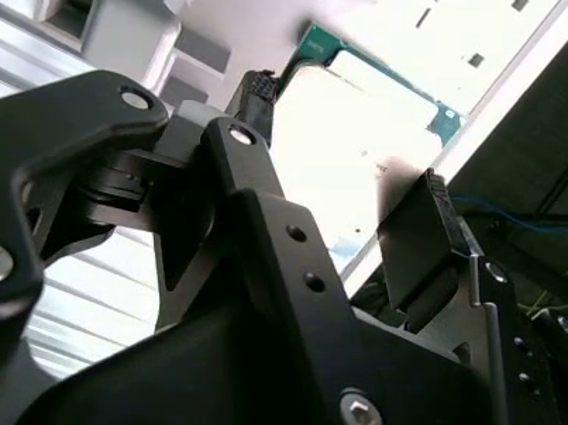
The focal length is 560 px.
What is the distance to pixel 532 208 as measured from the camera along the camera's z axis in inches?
53.08

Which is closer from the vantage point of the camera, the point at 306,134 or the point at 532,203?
the point at 306,134

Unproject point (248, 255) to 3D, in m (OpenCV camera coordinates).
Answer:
(-0.005, 0.007, 0.087)

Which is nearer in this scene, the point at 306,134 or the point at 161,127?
the point at 161,127

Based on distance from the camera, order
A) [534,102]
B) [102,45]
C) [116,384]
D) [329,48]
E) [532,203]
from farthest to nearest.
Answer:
1. [532,203]
2. [534,102]
3. [102,45]
4. [329,48]
5. [116,384]

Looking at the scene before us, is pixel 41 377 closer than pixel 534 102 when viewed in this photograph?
Yes

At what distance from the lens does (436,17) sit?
33.4cm

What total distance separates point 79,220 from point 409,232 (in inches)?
3.27

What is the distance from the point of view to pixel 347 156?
148 mm

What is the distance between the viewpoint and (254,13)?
33.9 cm

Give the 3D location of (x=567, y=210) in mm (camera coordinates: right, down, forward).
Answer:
(683, -5, 1330)

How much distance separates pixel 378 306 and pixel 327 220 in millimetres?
1430

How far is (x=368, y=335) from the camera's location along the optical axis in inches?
3.60

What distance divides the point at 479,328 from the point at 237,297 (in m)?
0.048

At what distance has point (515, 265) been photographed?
1425 mm

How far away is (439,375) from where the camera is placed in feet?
0.303

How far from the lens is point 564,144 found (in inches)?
49.40

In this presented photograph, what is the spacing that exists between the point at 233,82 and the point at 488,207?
3.604 feet

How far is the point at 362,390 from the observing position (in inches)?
2.73

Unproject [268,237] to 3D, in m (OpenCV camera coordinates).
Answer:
(-0.002, 0.004, 0.086)

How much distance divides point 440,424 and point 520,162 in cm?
131.4

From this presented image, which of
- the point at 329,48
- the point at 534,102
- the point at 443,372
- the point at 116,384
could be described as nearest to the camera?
the point at 116,384

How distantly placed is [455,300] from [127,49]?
15.4 cm
